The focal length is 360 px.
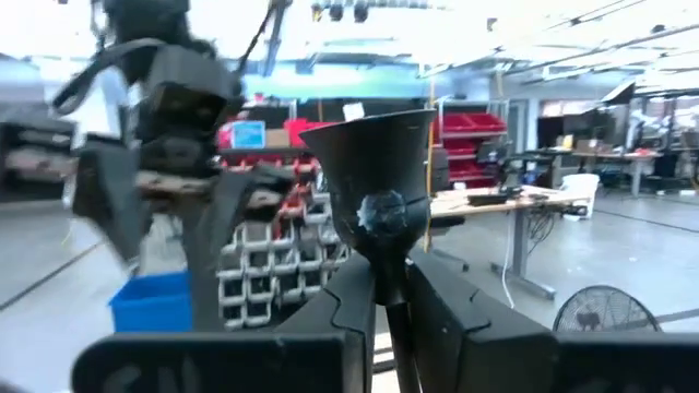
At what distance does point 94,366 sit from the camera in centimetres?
3.4

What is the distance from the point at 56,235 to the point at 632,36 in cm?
810.0

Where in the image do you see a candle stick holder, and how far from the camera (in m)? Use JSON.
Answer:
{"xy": [380, 186], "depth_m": 0.082}

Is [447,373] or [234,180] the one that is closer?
[447,373]

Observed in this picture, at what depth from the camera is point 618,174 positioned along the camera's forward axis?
5330 mm

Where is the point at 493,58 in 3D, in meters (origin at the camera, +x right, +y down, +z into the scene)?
(2.081, -2.054, 5.146)

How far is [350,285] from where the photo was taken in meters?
0.07

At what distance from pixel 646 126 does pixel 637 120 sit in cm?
15.5

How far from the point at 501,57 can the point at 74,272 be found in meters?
5.89

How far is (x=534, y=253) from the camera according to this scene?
11.447 feet

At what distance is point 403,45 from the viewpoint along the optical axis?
15.760ft

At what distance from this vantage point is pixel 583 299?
5.264 ft

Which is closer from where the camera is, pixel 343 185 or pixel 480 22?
pixel 343 185

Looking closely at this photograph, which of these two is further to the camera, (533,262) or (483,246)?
(483,246)

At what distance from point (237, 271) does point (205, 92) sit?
6.816ft

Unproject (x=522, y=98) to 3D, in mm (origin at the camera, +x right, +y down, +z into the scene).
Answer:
(2553, -1479, 5222)

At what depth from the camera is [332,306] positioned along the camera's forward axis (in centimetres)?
6.6

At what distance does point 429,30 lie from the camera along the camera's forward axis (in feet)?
15.18
